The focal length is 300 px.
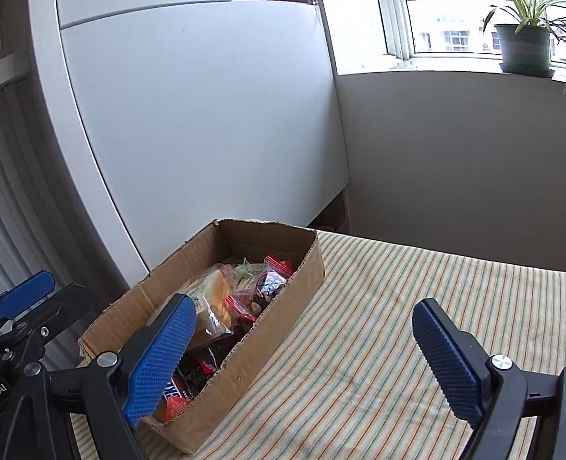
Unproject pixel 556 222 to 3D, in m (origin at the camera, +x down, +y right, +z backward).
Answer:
(-0.009, 0.680, -0.503)

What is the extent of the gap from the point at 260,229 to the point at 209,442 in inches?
10.01

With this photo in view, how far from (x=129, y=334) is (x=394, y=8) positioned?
148.5 cm

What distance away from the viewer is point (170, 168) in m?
0.395

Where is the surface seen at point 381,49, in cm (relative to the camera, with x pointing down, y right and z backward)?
(-79.7, 42.7, -108.4)

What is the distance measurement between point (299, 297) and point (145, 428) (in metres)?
0.207

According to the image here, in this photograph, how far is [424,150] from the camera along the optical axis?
0.656m

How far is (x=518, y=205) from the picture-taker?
22.00 inches

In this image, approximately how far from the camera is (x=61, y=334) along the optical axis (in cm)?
38.7

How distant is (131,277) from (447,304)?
386 mm

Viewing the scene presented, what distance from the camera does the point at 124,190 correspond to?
1.129 ft

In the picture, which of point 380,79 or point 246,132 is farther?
point 380,79

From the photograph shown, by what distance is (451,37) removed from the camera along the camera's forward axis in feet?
3.207

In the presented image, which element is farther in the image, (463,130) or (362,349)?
(463,130)

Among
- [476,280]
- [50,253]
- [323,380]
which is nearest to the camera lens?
[323,380]

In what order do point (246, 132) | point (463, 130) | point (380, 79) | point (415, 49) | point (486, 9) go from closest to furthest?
1. point (246, 132)
2. point (463, 130)
3. point (380, 79)
4. point (486, 9)
5. point (415, 49)

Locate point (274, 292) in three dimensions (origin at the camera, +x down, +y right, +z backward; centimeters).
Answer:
(6.1, -0.9, -28.4)

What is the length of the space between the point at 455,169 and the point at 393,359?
0.574m

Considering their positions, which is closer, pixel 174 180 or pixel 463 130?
pixel 174 180

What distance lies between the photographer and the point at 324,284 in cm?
34.1

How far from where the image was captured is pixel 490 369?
0.192 ft

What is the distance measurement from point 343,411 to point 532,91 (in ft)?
2.258

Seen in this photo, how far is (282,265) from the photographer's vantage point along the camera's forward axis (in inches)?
12.98
